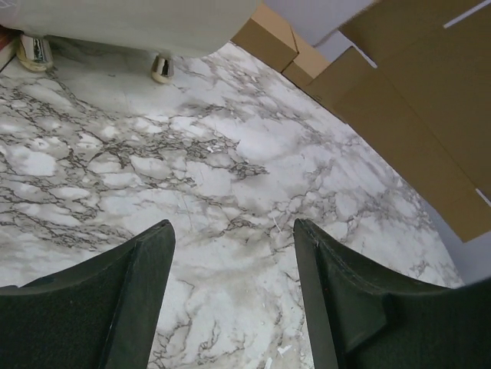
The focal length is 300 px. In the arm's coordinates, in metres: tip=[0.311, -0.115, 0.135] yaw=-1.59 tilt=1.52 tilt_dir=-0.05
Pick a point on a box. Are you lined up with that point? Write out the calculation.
Box: at (266, 34)
Spot straight below the gripper: (140, 290)
Offset right in the picture ~ 0.106 m
Offset up in the picture ~ 0.431 m
Picture right, in the arm's axes = (cos(yaw), sin(yaw)) = (cos(-1.59), sin(-1.59)) = (-0.019, -1.000)
Picture up, in the arm's axes = (-sin(yaw), cos(yaw)) = (1.000, -0.019)
Move = offset right * picture right + offset up * picture up = 0.106 * (-0.019, -1.000) + 0.431 * (1.000, -0.019) = (0.429, -0.114) m
Goal = tip + move = (0.311, -0.115) + (0.429, -0.114) = (0.740, -0.229) m
Length of the move = sqrt(0.429**2 + (-0.114)**2) = 0.444 m
Lined up (within 0.02 m)? 0.444 >= 0.02, so no
